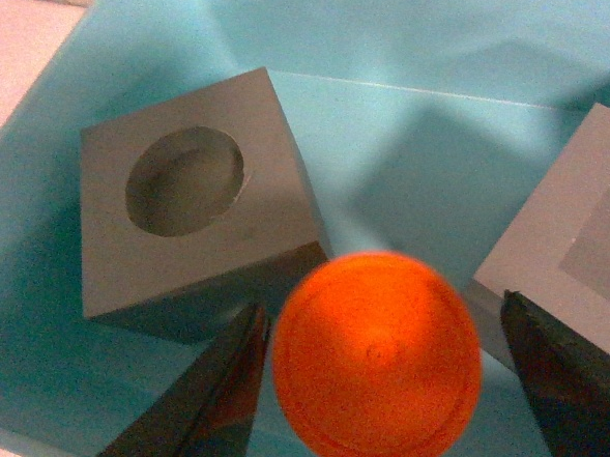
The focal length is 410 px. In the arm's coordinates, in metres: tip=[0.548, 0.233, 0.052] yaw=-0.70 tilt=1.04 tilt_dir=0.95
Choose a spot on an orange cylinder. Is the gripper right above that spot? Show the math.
Orange cylinder: pixel (375, 354)
Spot straight below the gripper: (364, 305)
Error right in the image ≈ 0.002 m
Error up in the image ≈ -0.012 m
Image right, in the arm's axes = (cos(yaw), sin(yaw)) = (cos(-0.70), sin(-0.70)) = (0.765, -0.644)
Image up, in the arm's axes = (-sin(yaw), cos(yaw)) = (0.644, 0.765)
Move = error right · image right + error up · image up = 0.002 · (0.765, -0.644) + (-0.012) · (0.644, 0.765) = (-0.006, -0.010) m
Target = tip + move = (0.548, 0.233) + (-0.006, -0.010) = (0.542, 0.223) m
Distance to move = √((-0.006)² + (-0.010)²) = 0.012 m
Lined up (within 0.02 m)? 0.012 < 0.02, so yes
